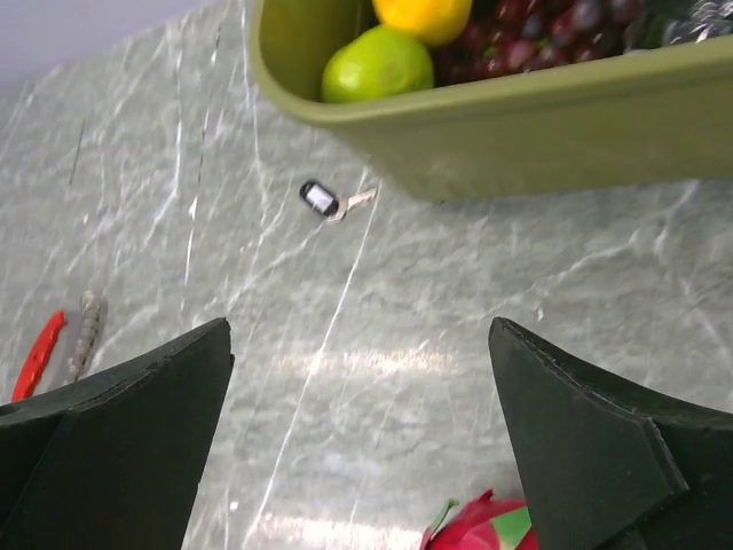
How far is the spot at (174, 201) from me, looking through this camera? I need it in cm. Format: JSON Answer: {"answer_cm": 49.8}
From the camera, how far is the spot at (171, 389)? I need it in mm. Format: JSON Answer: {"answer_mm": 106}
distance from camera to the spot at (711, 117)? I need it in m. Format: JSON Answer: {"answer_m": 0.211}
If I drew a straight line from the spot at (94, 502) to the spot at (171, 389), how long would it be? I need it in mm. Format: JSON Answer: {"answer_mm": 31}
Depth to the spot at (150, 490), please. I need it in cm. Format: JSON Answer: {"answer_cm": 9.6}
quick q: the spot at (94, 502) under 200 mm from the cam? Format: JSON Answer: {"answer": true}
